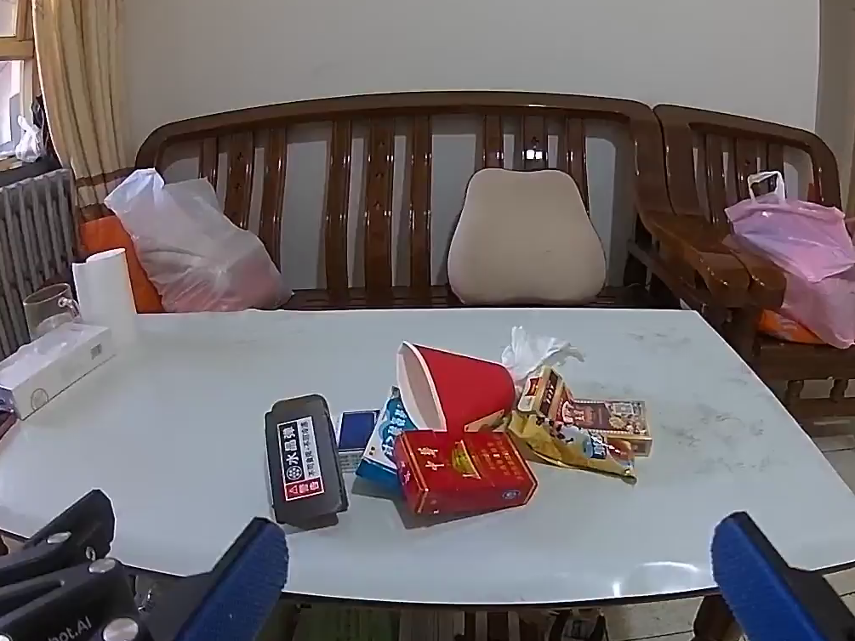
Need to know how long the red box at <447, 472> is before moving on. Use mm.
92 millimetres
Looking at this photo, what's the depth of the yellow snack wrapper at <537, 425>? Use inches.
15.6 inches
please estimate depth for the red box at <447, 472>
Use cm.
33.2 centimetres
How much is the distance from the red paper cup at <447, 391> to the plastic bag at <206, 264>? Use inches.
37.3 inches
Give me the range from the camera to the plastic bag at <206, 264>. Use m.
1.041 metres
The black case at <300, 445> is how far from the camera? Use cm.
35.3 centimetres
